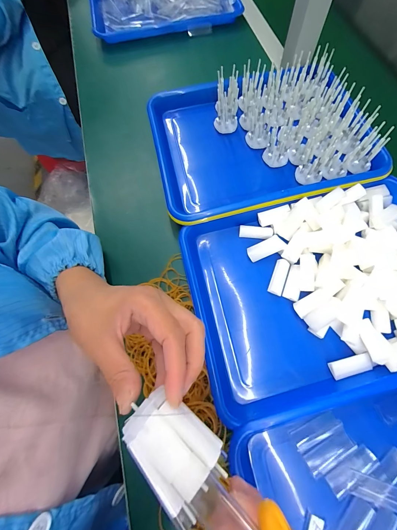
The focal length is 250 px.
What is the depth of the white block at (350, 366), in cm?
28.7
